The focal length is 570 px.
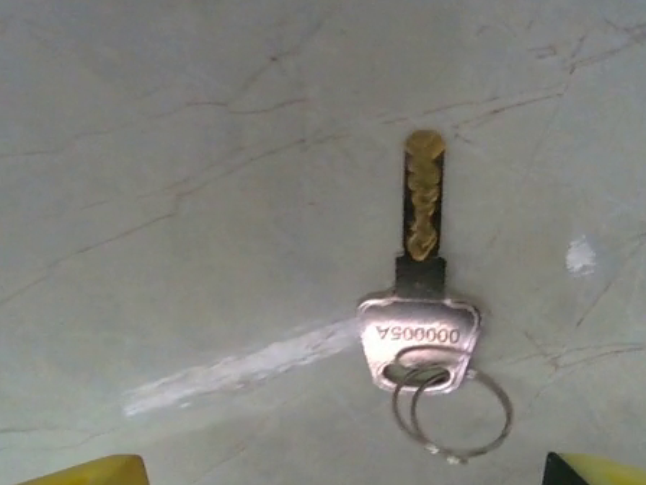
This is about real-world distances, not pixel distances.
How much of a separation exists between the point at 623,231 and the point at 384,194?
0.045 meters

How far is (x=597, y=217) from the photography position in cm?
10.2

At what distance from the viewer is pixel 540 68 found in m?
0.094

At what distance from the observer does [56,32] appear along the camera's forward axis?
0.098 m

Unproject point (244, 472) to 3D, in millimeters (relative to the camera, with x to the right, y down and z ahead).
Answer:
(-18, 53, 129)

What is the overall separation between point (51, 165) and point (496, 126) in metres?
0.081

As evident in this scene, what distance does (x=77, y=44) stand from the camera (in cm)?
9.9

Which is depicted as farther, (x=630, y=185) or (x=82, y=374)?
(x=82, y=374)

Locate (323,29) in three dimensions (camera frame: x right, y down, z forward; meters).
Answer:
(0.000, -0.035, 0.095)

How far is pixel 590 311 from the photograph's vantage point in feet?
0.356

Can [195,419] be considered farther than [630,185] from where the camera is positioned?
Yes

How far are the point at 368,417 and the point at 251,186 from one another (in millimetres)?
56

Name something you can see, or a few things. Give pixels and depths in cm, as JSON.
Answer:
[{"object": "key", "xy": [418, 309], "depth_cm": 11.1}]

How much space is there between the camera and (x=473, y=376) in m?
0.115

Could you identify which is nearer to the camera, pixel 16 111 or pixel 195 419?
pixel 16 111

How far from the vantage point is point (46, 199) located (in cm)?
10.9

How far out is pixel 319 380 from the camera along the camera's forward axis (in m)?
0.119

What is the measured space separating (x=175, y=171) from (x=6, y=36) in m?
0.035
